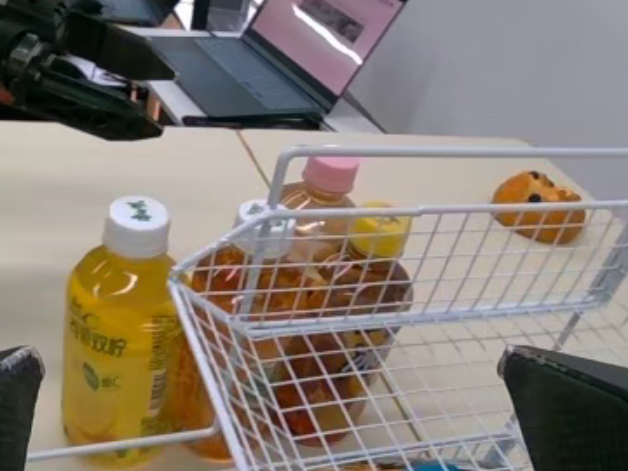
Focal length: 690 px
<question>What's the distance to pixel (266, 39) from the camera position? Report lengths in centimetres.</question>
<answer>Approx. 128.3 cm</answer>
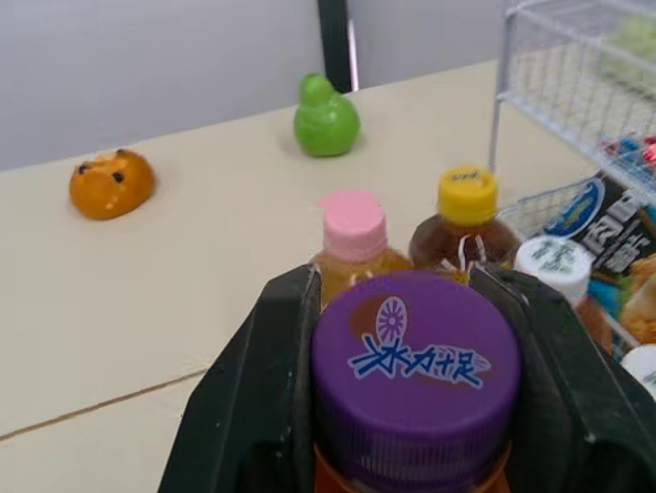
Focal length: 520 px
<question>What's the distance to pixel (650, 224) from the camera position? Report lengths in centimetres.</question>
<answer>Approx. 29.3 cm</answer>
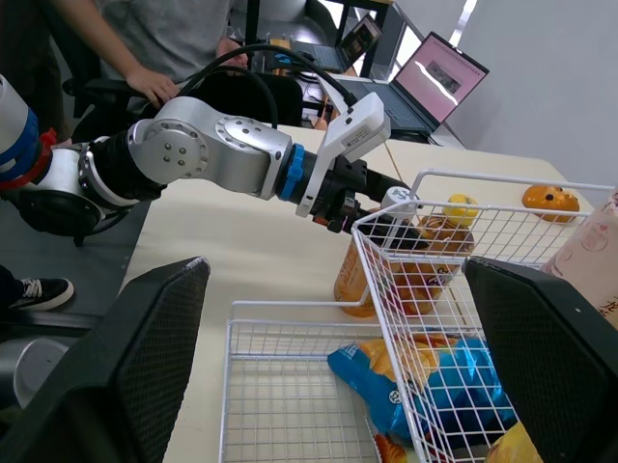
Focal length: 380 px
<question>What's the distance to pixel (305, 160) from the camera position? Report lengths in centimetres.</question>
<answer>Approx. 31.3 cm</answer>
